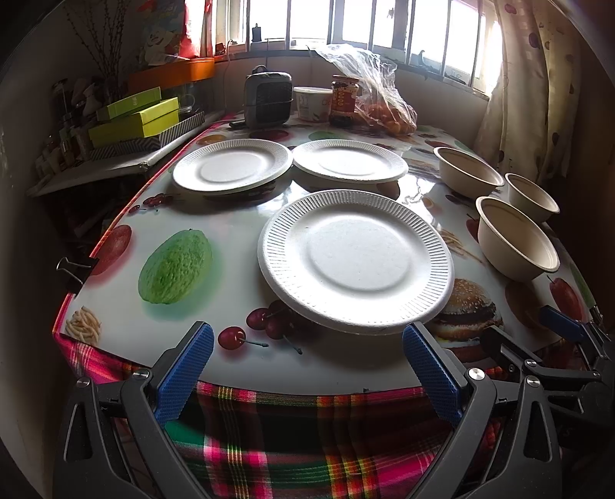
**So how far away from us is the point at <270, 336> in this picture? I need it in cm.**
15.0cm from the camera.

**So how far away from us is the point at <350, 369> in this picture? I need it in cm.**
13.6cm from the camera.

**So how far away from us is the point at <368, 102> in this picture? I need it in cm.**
50.1cm from the camera.

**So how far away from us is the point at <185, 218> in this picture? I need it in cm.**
23.6cm from the camera.

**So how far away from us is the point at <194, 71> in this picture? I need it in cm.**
47.5cm from the camera.

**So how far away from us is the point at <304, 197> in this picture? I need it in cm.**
24.7cm from the camera.

